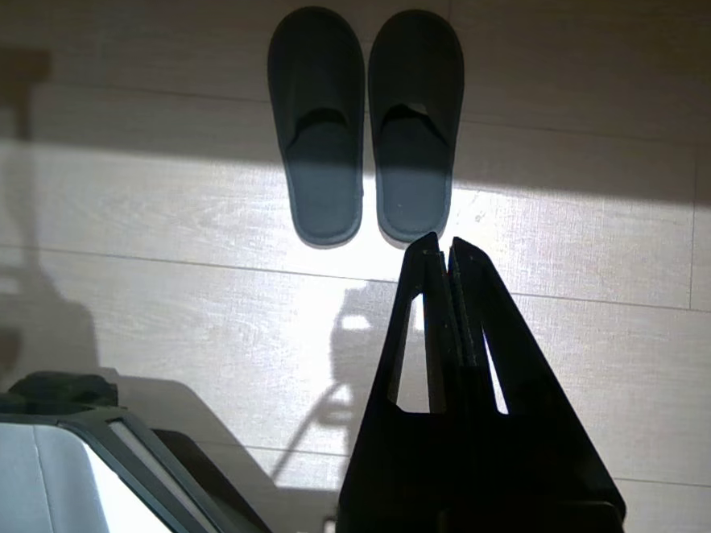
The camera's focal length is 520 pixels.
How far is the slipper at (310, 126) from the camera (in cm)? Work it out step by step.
Real span ~ 9.9 cm
Edge pixels: (275, 126), (361, 126)
Apparent span = 361 - 275 = 86 px
Distance from the camera = focal length * real span / apparent span = 520 * 9.9 / 86 = 59.9 cm
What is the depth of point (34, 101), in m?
0.596
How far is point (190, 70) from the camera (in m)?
0.603
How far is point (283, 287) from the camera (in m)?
0.586
